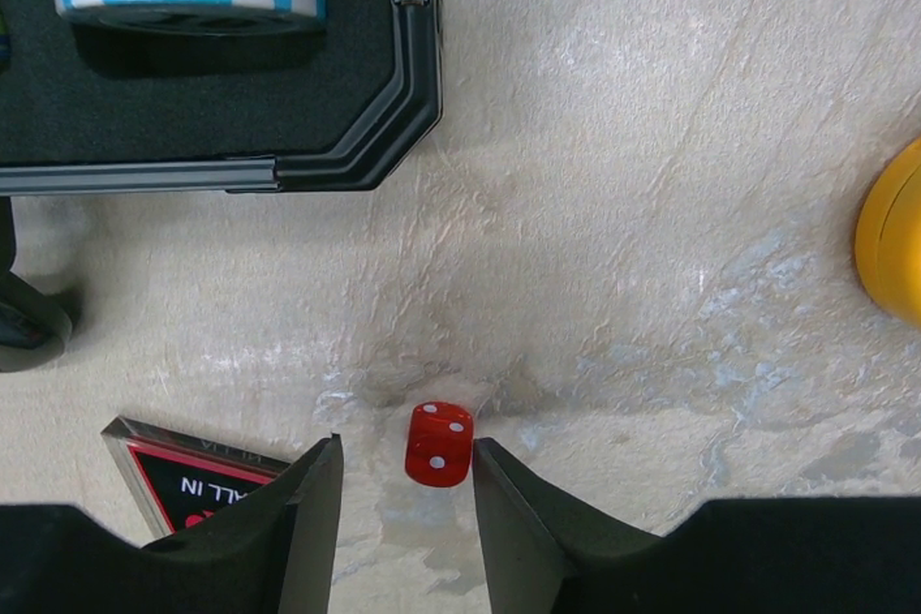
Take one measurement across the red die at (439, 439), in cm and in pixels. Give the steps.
Physical size ≈ 2.3 cm
Opposite edges: (434, 487), (444, 402)
Apparent size = √((444 - 434)² + (487 - 402)²) = 86 px
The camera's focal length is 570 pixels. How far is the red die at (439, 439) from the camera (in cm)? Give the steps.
Depth = focal length × physical size / apparent size = 570 × 2.3 / 86 = 15.2 cm
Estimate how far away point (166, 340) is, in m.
0.165
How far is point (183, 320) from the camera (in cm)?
16.2
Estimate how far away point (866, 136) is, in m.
0.132
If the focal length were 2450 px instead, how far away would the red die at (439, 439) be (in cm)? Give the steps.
Depth = focal length × physical size / apparent size = 2450 × 2.3 / 86 = 65.5 cm
